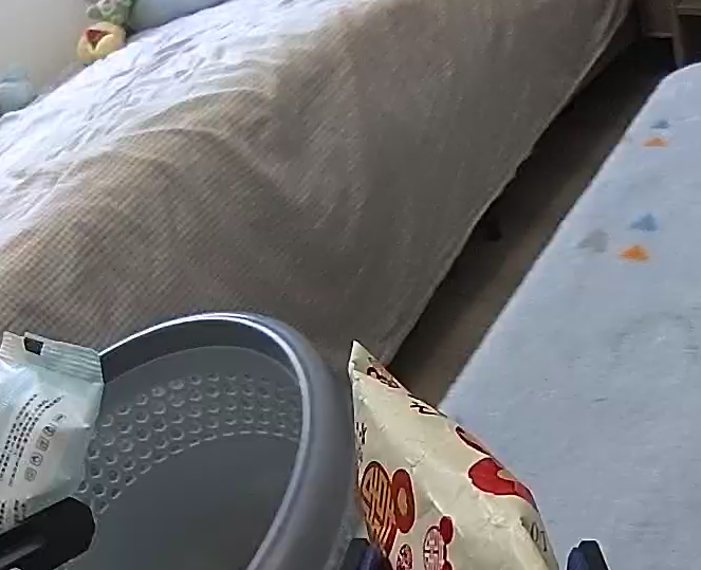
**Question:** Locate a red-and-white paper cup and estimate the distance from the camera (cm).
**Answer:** Not in the image.

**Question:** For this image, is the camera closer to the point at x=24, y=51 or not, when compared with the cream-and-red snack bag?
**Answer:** Nope.

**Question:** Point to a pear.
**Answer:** No pear in this image.

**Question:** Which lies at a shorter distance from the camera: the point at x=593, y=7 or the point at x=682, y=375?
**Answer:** The point at x=682, y=375.

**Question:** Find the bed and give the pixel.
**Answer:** x=262, y=164

